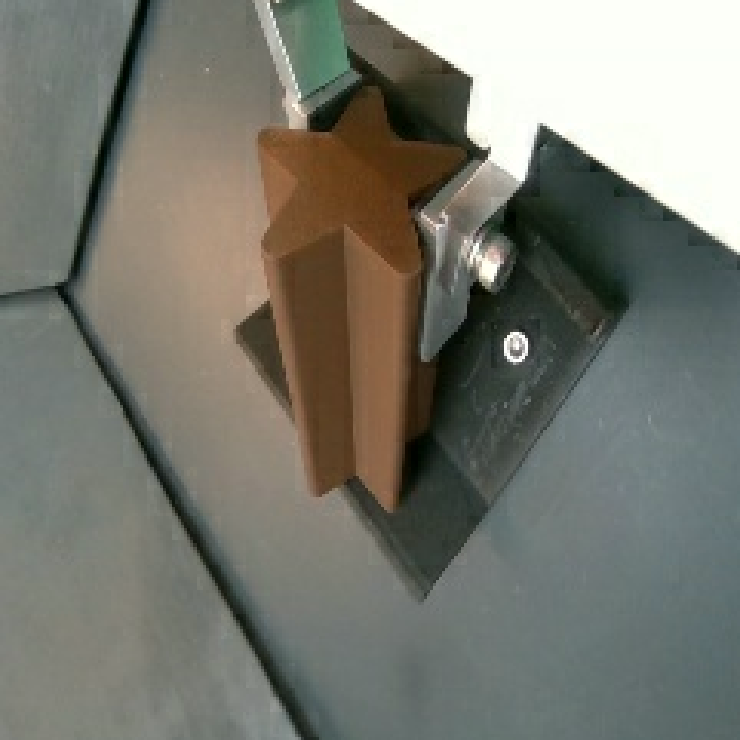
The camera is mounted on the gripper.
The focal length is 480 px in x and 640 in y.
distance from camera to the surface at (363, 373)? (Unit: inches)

about 5.4 inches

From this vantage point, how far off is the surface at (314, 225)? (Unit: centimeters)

about 11.3 centimeters

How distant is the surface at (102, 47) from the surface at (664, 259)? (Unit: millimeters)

about 312 millimeters

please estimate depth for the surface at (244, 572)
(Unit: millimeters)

about 281 millimeters

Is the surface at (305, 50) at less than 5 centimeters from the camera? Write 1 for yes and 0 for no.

0

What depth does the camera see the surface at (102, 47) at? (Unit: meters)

about 0.284 meters

